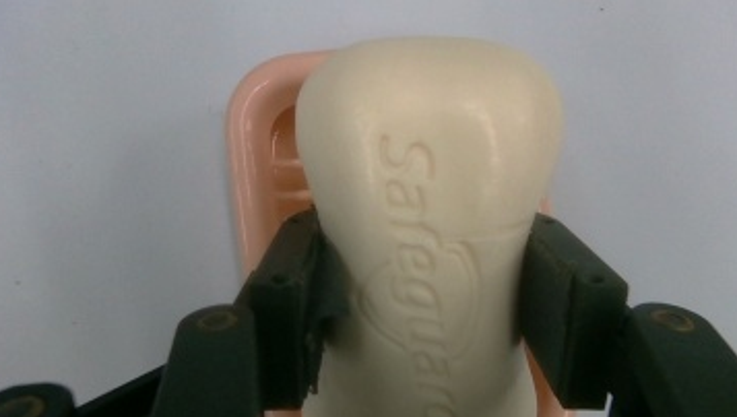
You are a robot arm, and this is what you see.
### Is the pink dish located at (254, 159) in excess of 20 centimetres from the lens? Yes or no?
No

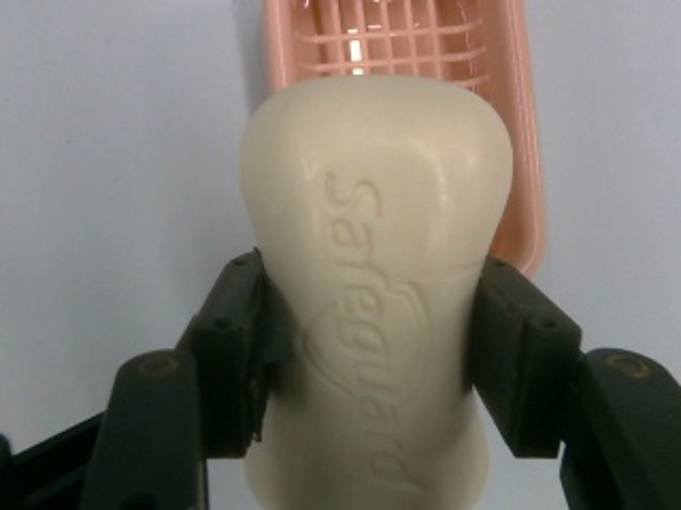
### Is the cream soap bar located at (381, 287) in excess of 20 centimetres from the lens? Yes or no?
No

